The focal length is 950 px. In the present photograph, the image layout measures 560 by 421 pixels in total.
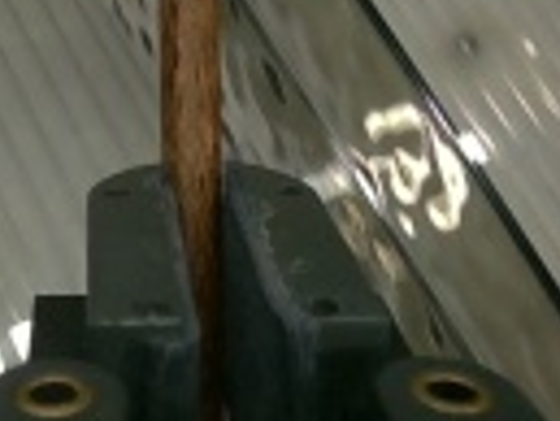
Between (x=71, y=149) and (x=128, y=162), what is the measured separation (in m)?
0.017

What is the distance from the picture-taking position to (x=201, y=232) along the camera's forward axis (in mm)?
95

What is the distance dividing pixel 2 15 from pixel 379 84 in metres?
0.129

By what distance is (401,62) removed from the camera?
0.750 feet

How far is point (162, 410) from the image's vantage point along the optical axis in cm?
7.3

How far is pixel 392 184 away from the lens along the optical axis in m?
0.229

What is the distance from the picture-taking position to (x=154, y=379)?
0.238 feet

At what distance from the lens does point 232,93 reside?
246mm

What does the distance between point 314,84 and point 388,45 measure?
0.072 ft

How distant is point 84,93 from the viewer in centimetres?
28.6

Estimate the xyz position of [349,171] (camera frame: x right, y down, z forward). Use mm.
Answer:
(15, -9, 223)

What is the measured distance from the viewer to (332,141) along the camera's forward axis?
21.9cm

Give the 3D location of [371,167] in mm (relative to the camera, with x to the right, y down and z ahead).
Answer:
(20, -10, 227)

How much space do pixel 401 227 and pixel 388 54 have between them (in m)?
0.041

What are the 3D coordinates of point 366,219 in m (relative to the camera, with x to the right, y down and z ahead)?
(0.018, 0.002, 0.218)

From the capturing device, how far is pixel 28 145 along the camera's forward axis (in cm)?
27.5
